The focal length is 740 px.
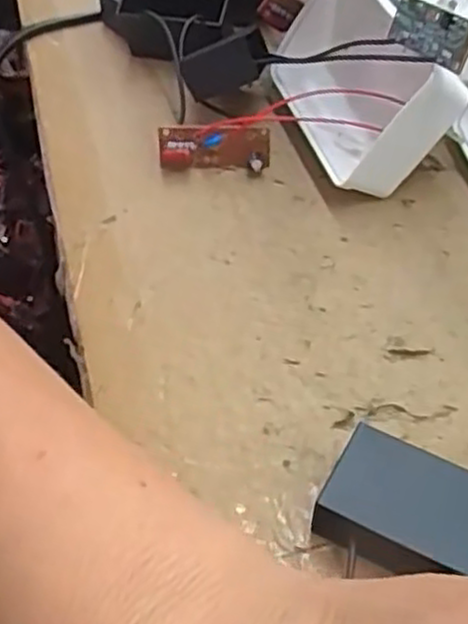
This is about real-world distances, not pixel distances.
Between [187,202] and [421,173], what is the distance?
0.315ft

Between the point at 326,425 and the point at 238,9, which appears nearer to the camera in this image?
the point at 326,425

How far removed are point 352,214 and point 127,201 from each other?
8.8 centimetres

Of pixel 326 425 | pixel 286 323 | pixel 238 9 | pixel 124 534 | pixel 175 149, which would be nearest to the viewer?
pixel 124 534

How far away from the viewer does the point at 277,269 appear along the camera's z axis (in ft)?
0.875

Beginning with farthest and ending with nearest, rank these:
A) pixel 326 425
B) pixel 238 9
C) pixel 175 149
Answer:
pixel 238 9, pixel 175 149, pixel 326 425

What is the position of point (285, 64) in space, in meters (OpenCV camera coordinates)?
(0.022, -0.104, 0.313)

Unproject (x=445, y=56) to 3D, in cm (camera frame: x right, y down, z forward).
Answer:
(7.0, -8.4, 24.3)

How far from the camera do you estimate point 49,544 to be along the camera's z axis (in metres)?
0.145

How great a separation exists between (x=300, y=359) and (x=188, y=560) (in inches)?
4.11

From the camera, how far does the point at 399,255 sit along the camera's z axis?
10.68 inches

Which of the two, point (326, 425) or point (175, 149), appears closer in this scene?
point (326, 425)

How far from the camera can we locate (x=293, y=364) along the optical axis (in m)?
0.237

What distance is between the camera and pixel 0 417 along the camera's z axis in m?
0.172

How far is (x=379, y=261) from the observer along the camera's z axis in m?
0.268

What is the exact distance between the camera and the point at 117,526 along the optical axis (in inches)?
5.89

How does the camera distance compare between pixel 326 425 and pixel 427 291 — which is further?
pixel 427 291

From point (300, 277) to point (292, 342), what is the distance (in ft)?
0.104

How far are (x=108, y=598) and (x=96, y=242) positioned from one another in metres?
0.163

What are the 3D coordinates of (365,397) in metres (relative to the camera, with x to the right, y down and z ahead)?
(0.041, 0.027, 0.228)

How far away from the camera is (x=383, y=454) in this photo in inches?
7.69

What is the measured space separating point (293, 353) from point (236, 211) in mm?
75

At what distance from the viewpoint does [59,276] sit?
0.273 meters
